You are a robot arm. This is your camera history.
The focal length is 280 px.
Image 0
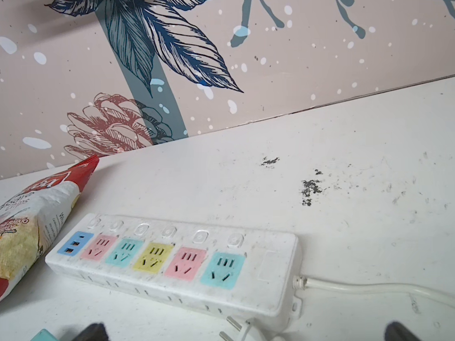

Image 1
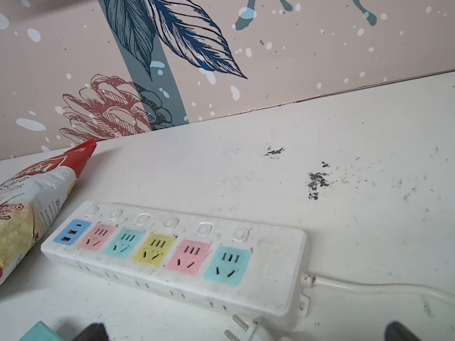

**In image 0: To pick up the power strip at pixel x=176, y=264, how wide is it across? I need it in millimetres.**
84

